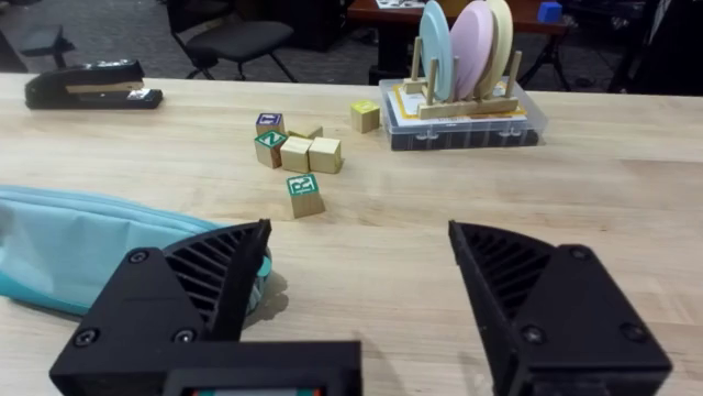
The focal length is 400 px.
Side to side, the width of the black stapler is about 6.1 centimeters.
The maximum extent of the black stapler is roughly 16.0 centimeters.
